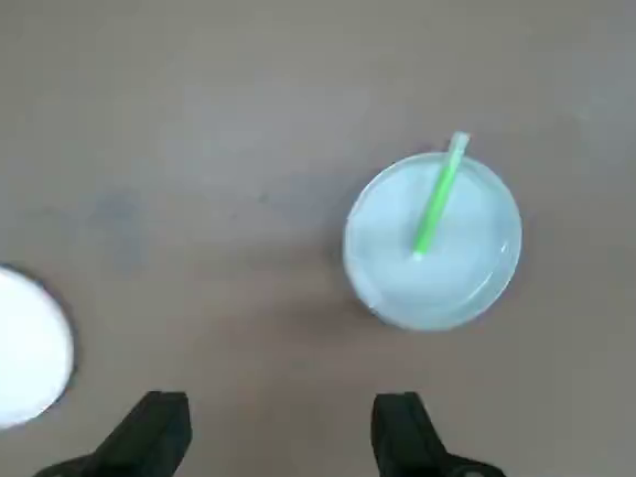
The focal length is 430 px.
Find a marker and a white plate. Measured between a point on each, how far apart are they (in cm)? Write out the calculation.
Marker: at (438, 197), depth: about 43.8 cm
White plate: at (4, 346), depth: about 46.8 cm
Offset across the image: about 49.6 cm
Depth offset = 46.8 - 43.8 = 3.0 cm
Straight-line distance = sqrt(offset across the image^2 + depth offset^2) = sqrt(49.6^2 + 3.0^2) = 49.7 cm
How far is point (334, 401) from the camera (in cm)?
48.9
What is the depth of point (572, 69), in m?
0.431
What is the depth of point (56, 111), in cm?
43.3
